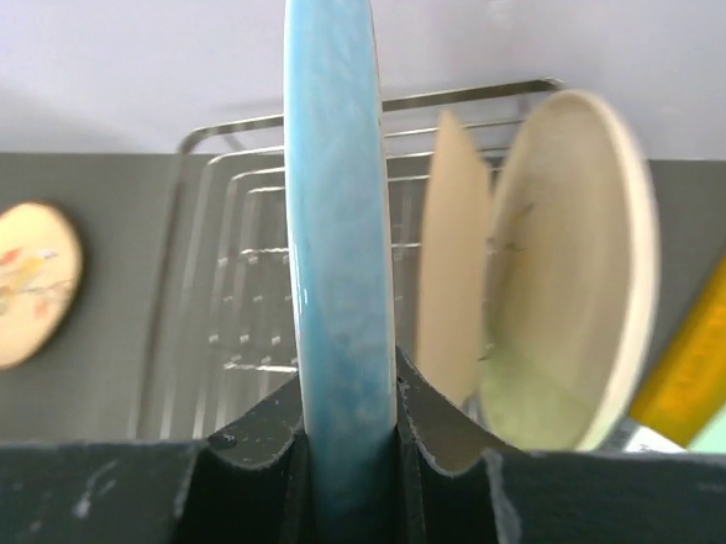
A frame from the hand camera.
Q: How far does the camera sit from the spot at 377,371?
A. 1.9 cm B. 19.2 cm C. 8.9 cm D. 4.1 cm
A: C
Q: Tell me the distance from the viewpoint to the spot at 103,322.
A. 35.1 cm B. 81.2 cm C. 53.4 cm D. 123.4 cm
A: C
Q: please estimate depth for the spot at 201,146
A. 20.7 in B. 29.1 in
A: A
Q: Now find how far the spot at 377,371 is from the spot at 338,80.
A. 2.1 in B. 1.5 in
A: A
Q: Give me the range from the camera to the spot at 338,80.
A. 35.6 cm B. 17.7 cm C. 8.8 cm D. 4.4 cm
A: C
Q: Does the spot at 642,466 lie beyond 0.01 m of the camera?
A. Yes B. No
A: A
